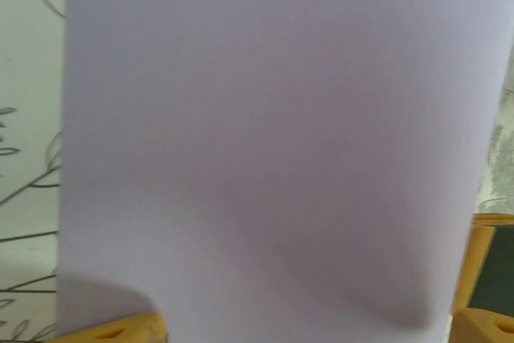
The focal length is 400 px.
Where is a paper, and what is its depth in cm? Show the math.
Pixel: (279, 109)
Edge pixels: (62, 176), (476, 189)
Size in pixels = √((476 − 62)² + (189 − 176)²) = 414 px
Actual size ≈ 10.0 cm
Distance from the camera = focal length × actual size / size in pixels = 400 × 10.0 / 414 = 9.7 cm
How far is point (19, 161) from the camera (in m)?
0.068
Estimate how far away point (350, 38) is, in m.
0.088
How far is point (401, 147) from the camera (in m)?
0.097
